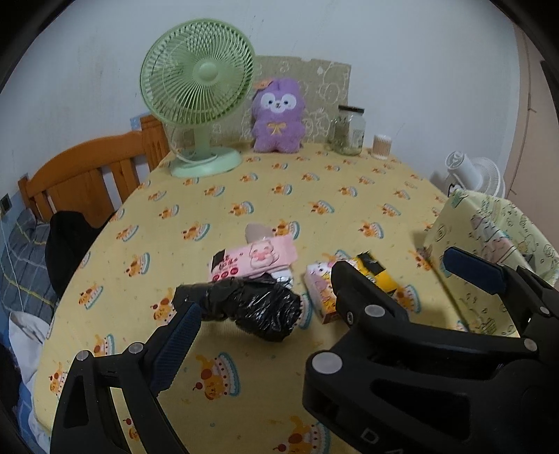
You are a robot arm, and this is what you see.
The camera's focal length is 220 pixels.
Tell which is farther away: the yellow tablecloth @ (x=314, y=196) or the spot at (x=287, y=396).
The yellow tablecloth @ (x=314, y=196).
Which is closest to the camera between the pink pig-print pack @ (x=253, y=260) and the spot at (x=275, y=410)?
The spot at (x=275, y=410).
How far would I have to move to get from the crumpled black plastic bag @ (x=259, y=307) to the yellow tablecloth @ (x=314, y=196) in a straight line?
23.7 cm.
